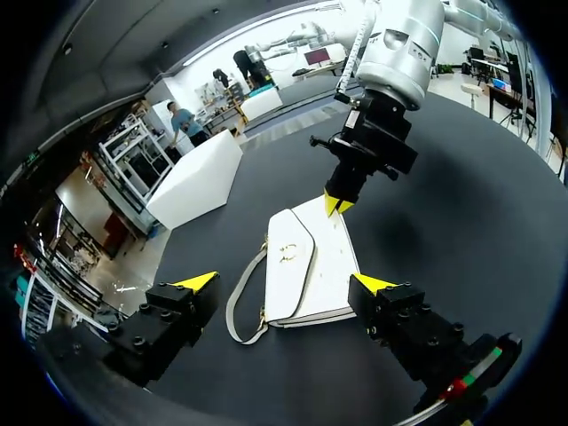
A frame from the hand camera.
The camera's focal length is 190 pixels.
Q: Which of the spot at (133, 129) or the spot at (285, 344) is the shorter distance from the camera?
(A) the spot at (133, 129)
(B) the spot at (285, 344)
A: B
Q: Looking at this photo, what's the depth of the spot at (147, 209)?
(A) 585mm
(B) 1214mm
A: A
Q: distance camera the spot at (164, 93)
(A) 3778mm
(B) 1042mm
(C) 7196mm
(D) 1984mm
A: A
Q: Which is closer to the camera if you compare the spot at (239, 269) and the spot at (407, 303)?
(A) the spot at (239, 269)
(B) the spot at (407, 303)
A: B
Q: Tell me the distance from the viewpoint to the spot at (343, 255).
(A) 124mm
(B) 234mm
A: B
